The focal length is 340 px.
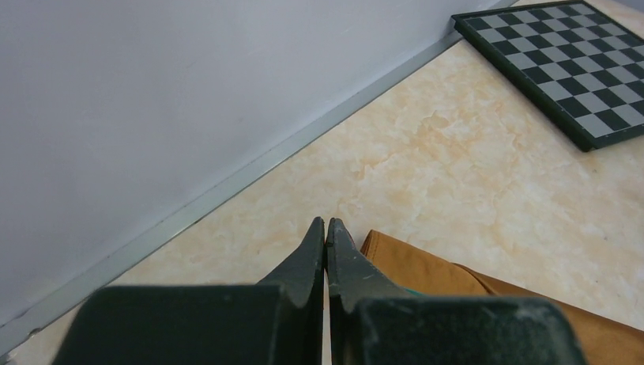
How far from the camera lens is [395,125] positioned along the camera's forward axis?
42.7cm

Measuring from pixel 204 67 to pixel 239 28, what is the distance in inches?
1.62

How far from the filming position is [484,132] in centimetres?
43.6

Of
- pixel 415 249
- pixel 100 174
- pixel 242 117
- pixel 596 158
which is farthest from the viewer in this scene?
pixel 596 158

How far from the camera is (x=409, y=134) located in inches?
16.55

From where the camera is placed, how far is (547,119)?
0.465m

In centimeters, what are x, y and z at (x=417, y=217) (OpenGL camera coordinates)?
(9.9, -3.6, -35.1)

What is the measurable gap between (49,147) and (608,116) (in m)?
0.606

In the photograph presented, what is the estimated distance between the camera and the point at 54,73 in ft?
0.628

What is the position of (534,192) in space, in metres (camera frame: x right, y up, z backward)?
(0.244, -0.011, -0.385)

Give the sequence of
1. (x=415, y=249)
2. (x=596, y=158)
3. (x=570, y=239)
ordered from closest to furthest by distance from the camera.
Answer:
1. (x=415, y=249)
2. (x=570, y=239)
3. (x=596, y=158)

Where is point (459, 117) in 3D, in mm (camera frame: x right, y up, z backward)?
(182, 86, -448)

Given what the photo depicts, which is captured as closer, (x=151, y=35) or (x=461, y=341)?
(x=461, y=341)

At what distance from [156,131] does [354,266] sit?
0.750 ft

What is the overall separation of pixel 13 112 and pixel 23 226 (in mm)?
87

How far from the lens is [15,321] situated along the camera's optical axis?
10.47 inches

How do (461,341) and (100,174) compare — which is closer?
(461,341)

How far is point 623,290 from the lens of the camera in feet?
1.059

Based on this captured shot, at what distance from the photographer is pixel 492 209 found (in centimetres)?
36.5

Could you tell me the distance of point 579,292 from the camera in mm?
317

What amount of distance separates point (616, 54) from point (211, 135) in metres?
0.650

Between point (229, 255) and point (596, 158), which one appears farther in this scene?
point (596, 158)

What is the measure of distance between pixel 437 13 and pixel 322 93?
0.817ft
